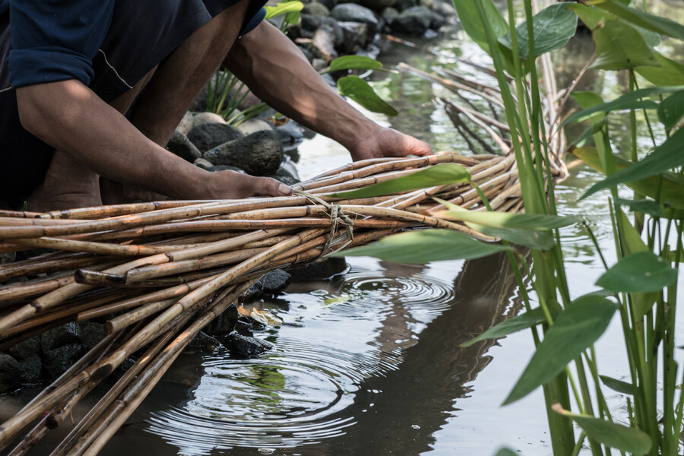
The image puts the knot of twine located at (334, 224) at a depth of 1.78 m.
